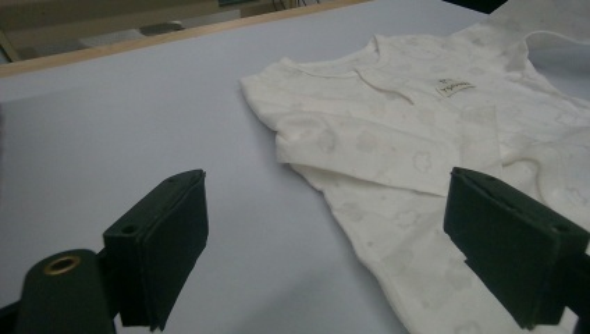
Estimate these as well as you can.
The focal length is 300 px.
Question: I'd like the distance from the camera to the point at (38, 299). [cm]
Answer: 5 centimetres

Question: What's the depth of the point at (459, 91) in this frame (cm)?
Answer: 27 centimetres

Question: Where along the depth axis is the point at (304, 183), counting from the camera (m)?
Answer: 0.19 metres

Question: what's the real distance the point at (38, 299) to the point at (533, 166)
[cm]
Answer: 22 centimetres

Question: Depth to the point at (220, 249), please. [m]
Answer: 0.15 metres

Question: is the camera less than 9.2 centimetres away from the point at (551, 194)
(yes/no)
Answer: No

